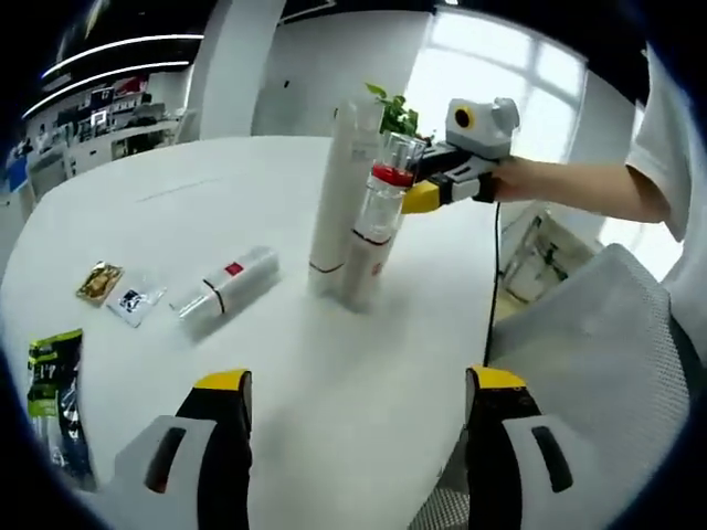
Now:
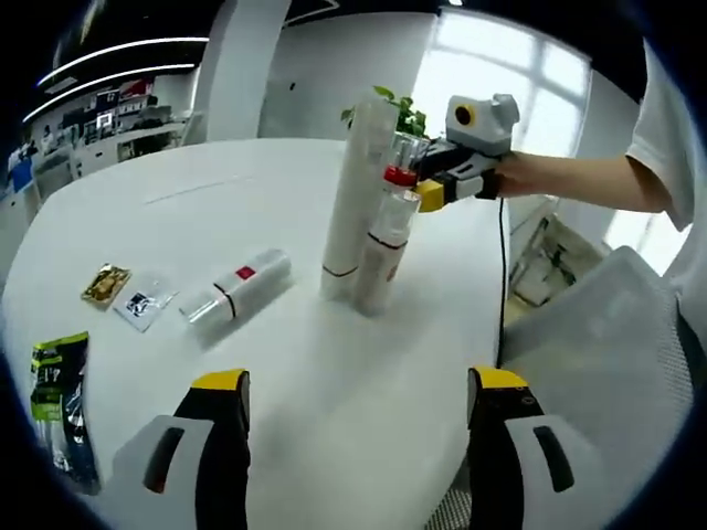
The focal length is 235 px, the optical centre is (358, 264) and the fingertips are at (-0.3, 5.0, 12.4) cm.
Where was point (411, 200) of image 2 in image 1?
[394, 197]
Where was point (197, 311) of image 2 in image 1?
[187, 307]
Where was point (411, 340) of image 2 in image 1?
[401, 337]
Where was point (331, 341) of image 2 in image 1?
[319, 336]
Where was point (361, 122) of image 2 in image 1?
[344, 121]
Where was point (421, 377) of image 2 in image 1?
[410, 373]
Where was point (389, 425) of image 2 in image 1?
[379, 421]
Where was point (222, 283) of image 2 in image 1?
[211, 279]
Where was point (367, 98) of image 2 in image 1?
[351, 97]
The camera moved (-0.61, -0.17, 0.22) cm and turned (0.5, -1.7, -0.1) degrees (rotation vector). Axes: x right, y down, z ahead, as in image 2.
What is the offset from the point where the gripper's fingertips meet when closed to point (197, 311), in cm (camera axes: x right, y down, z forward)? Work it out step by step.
In image 1: (187, 307)
Lens distortion: too large to triangulate
Depth ~ 15.3 cm
Right of the camera ~ -12.9 cm
Down from the camera ~ 3.8 cm
From the fingertips = (right, down, depth) - fingertips = (-12.9, 3.8, 15.3) - (-0.3, 5.0, 12.4) = (-12.6, -1.2, 2.9) cm
Between the fingers? no
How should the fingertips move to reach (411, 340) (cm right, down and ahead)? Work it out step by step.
In image 1: (401, 337)
Lens distortion: small
Without the rotation = (401, 337) rotated by (-0.5, 1.7, 0.1) degrees = (408, 340)
Parallax in x = 408 - 411 = -3 px, too small to triangulate
Depth ~ 21.5 cm
Right of the camera ~ 5.1 cm
Down from the camera ~ 7.3 cm
From the fingertips = (right, down, depth) - fingertips = (5.1, 7.3, 21.5) - (-0.3, 5.0, 12.4) = (5.4, 2.3, 9.1) cm
Between the fingers? no
